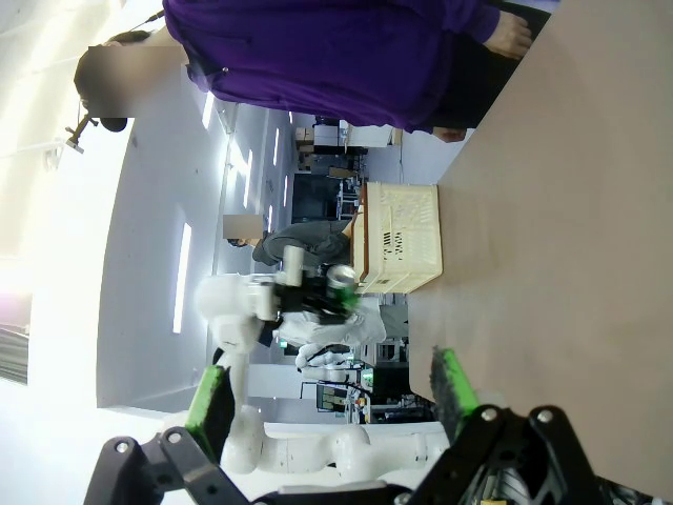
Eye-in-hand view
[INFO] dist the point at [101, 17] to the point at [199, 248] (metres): 2.38
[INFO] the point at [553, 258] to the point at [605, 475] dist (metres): 0.30
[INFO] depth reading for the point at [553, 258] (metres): 0.47
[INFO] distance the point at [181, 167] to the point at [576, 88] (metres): 3.23
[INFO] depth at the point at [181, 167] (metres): 3.09
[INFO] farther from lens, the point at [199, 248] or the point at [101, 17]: point at [199, 248]
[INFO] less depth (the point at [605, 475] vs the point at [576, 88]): point at [605, 475]
